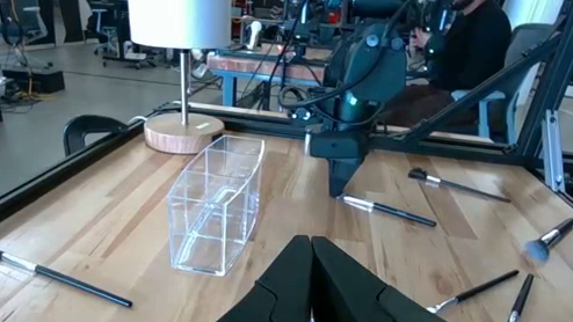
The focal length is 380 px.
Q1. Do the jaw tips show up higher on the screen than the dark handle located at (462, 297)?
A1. yes

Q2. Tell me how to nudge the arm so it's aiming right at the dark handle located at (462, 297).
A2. right 16.0 cm, down 15.9 cm

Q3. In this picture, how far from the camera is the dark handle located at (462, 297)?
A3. 35.3 cm

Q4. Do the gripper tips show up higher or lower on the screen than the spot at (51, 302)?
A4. higher

